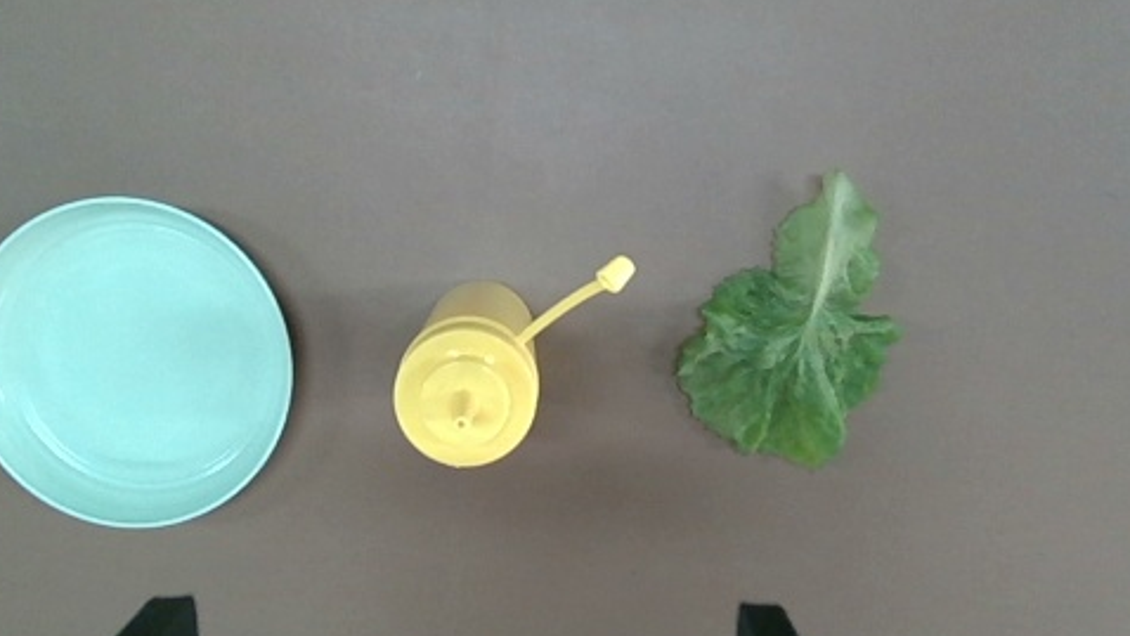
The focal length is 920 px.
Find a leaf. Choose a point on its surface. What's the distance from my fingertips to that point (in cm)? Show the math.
Where the fingertips would meet: pixel (477, 625), depth ≈ 16.4 cm
Leaf: pixel (795, 339), depth ≈ 53.4 cm
Forward = object depth - fingertip depth = 53.4 - 16.4 = 37.0 cm
Right of the fingertips ≈ 16.1 cm
Down from the fingertips ≈ -3.2 cm
Total distance = √(forward² + right² + down²) = √(37.0² + 16.1² + (-3.2)²) = 40.5 cm
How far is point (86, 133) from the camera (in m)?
0.542
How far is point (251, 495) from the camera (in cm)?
57.0
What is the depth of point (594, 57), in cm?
53.1
